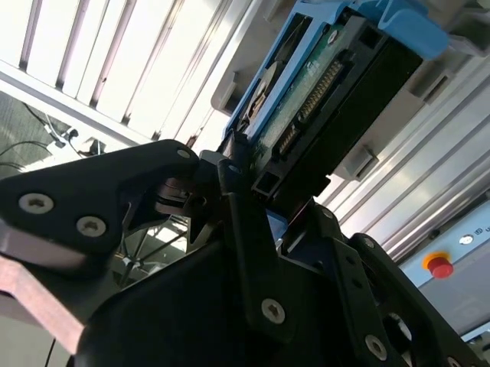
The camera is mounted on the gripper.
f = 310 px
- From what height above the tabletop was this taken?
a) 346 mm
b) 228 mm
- a) 346 mm
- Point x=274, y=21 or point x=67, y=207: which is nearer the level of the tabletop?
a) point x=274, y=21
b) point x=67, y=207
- a) point x=274, y=21
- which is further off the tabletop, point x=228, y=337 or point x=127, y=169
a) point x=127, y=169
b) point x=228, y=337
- b) point x=228, y=337
